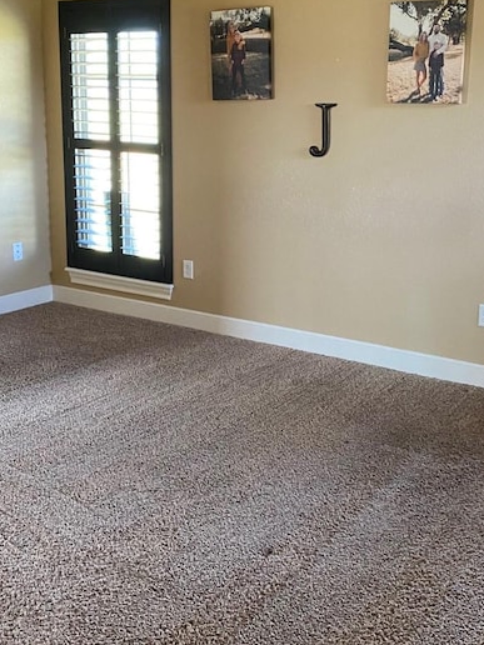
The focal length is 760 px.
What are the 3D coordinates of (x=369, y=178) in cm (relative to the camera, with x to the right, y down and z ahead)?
(69, -78, 403)

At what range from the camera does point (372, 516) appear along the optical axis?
9.06 feet

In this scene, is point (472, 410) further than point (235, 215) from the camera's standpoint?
No

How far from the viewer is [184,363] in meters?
4.31

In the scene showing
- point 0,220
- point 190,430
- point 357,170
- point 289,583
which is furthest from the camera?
point 0,220

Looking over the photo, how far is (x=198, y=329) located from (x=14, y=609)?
9.04 feet

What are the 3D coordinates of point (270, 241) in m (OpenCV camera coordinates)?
(0.17, -0.48, 4.51)

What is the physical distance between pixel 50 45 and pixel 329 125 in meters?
2.24

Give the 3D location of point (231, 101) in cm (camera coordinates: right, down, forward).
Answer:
(-6, -131, 443)

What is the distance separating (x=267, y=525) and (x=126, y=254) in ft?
9.25

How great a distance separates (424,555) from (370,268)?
1954 millimetres

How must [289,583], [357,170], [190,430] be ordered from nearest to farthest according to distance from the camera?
[289,583] → [190,430] → [357,170]

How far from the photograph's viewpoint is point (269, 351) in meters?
4.49

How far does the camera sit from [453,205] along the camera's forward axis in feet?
12.5

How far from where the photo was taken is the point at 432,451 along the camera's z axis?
127 inches

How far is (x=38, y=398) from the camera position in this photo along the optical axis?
383 cm

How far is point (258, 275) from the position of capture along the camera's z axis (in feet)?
15.1

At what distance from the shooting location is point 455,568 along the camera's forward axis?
245cm

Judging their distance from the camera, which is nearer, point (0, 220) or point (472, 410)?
point (472, 410)

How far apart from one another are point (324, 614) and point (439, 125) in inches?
98.5

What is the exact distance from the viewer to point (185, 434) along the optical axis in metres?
3.42

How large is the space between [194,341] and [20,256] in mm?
1560

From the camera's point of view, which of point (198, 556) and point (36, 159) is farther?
point (36, 159)
